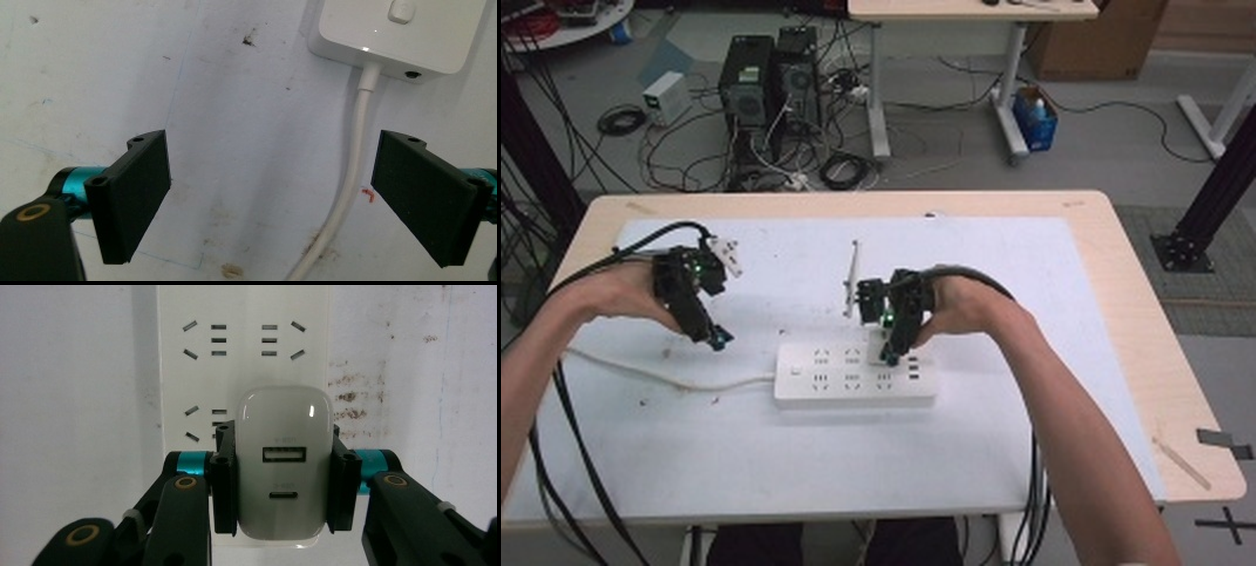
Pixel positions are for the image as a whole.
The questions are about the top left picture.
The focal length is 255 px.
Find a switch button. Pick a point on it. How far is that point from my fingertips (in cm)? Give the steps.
Where the fingertips would meet: pixel (270, 157), depth ≈ 11.4 cm
Switch button: pixel (404, 11), depth ≈ 14.2 cm
Forward = object depth - fingertip depth = 14.2 - 11.4 = 2.8 cm
Right of the fingertips ≈ 7.8 cm
Down from the fingertips ≈ -8.0 cm
Total distance = √(forward² + right² + down²) = √(2.8² + 7.8² + (-8.0)²) = 11.5 cm
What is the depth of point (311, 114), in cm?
17.7
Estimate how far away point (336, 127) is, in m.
0.18
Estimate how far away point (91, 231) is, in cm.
19.1
